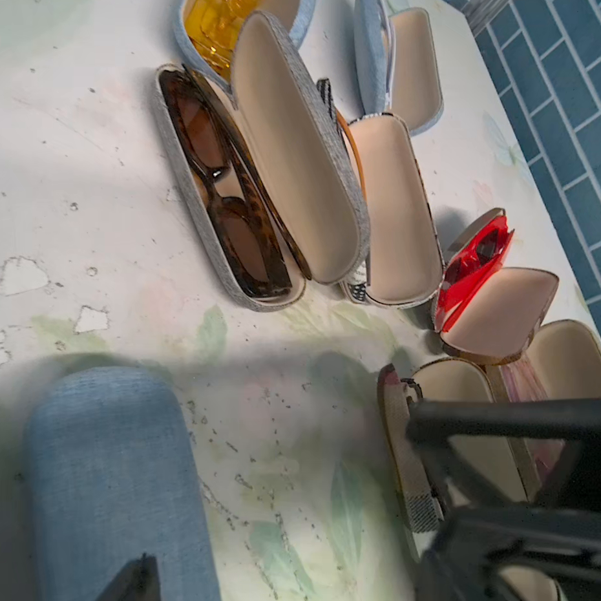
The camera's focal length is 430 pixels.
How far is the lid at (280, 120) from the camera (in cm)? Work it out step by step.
Actual size ≈ 15.7 cm
Endpoints: (238, 36), (354, 269)
Size in pixels = √((354 − 238)² + (269 − 36)²) = 260 px
Depth = focal length × actual size ÷ size in pixels = 430 × 15.7 ÷ 260 = 26.0 cm
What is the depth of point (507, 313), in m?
0.350
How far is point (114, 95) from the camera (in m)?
0.264
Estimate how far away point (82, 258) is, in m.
0.220
